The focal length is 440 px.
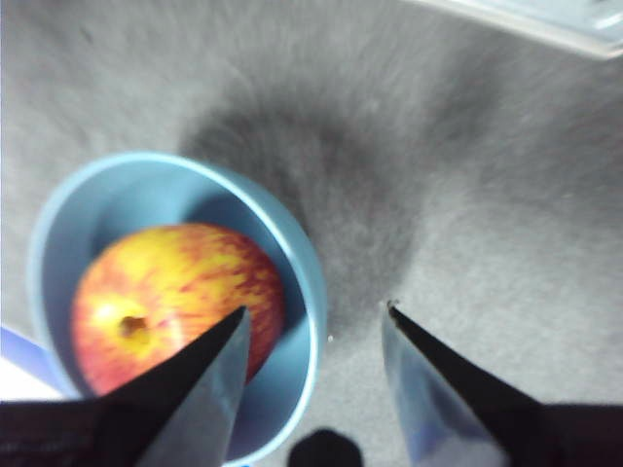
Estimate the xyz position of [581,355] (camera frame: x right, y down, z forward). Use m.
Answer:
(0.102, 0.048, 0.171)

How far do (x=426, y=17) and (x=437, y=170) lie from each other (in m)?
0.058

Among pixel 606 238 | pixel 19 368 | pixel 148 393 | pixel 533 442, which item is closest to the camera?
pixel 533 442

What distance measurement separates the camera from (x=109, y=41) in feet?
0.699

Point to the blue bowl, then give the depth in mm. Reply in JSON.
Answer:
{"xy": [303, 256], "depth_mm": 151}

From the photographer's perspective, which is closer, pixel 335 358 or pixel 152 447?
pixel 152 447

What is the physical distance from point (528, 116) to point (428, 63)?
4.2 cm

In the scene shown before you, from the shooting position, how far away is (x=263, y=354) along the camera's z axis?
169mm

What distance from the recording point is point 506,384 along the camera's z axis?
0.087 m

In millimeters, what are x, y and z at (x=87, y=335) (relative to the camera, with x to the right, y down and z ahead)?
(-85, 38, 162)

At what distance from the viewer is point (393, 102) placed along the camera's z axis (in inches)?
6.90

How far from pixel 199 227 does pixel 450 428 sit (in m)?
0.119

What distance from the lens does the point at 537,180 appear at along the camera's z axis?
0.538 ft

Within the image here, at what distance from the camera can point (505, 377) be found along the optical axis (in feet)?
0.599

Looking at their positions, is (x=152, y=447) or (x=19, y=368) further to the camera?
(x=19, y=368)

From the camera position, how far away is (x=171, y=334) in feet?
0.483

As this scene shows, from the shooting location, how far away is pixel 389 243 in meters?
0.187

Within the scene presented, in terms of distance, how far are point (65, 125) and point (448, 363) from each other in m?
0.228
